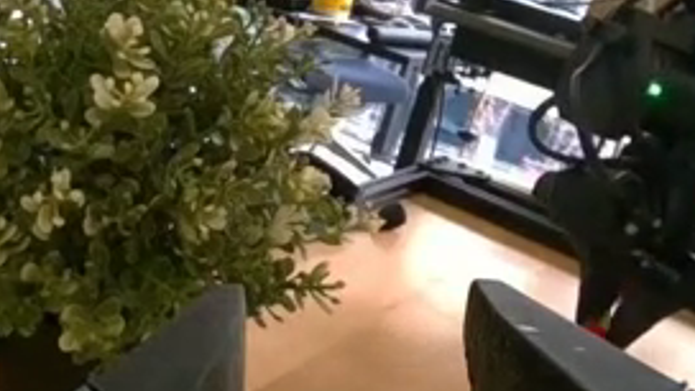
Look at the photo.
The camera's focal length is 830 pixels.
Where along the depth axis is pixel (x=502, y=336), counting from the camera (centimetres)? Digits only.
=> 9.1
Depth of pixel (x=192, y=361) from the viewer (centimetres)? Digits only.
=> 8.0
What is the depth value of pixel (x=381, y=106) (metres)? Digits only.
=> 2.042
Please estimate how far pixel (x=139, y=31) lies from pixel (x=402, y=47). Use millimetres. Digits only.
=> 1601
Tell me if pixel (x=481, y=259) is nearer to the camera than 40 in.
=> Yes
